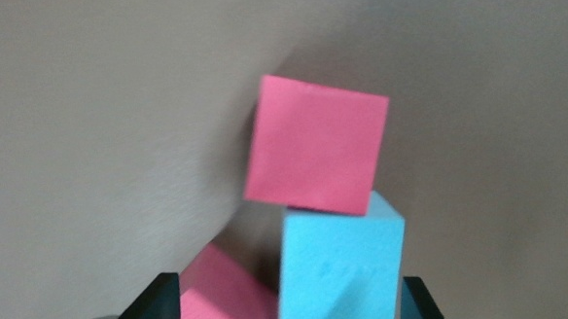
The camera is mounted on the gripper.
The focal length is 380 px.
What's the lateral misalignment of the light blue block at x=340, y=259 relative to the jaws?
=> right by 0.9 inches
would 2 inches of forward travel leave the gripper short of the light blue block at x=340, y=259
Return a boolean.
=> false
